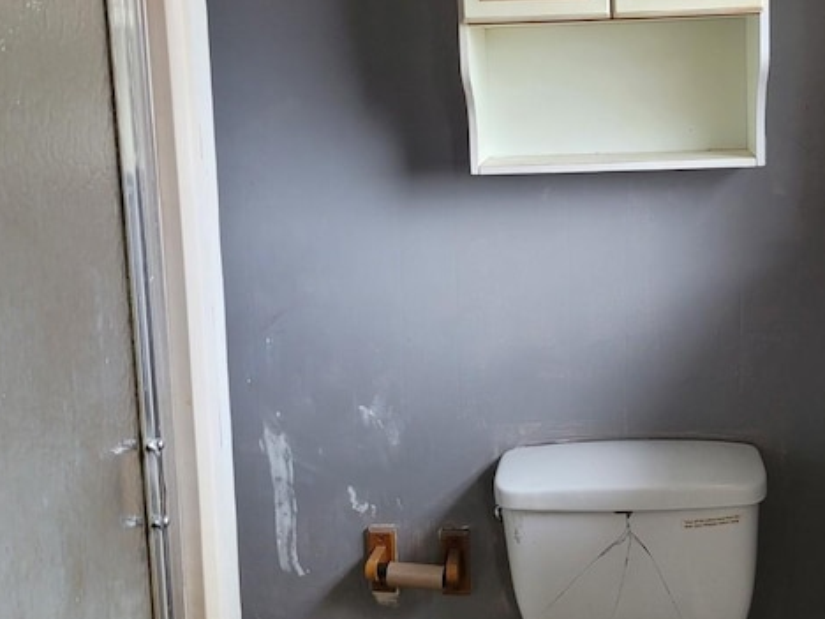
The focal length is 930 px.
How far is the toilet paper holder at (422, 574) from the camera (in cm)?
176.2
